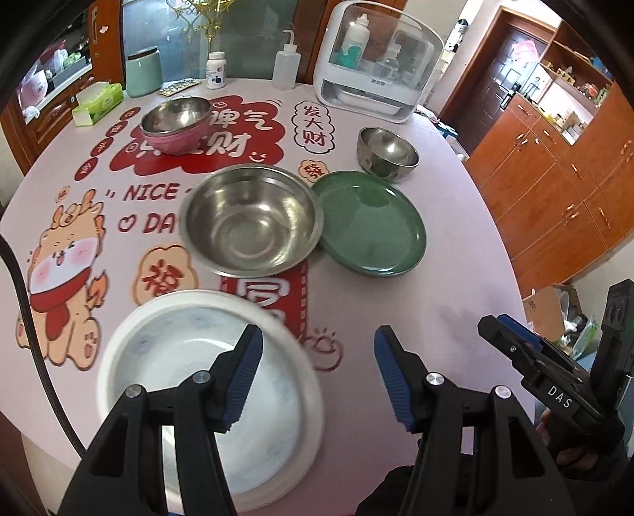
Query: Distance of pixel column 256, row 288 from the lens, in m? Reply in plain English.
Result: The camera is separated from pixel column 256, row 288 by 0.257m.
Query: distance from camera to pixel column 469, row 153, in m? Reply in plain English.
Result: The estimated depth of pixel column 469, row 153 from the camera is 2.216m.
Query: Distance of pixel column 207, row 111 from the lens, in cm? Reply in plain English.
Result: Pixel column 207, row 111 is at a depth of 29.6cm.
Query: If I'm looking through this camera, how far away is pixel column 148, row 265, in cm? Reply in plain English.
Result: From where the picture was taken, pixel column 148, row 265 is about 23.6cm away.
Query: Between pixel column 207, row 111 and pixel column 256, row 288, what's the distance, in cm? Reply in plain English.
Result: distance from pixel column 207, row 111 to pixel column 256, row 288 is roughly 29.1cm
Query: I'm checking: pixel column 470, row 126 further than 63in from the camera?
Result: Yep
